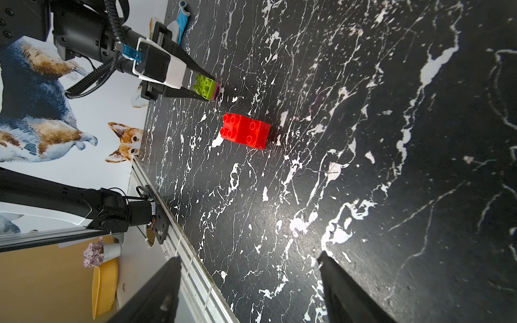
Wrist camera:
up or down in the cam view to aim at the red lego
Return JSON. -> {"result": "up"}
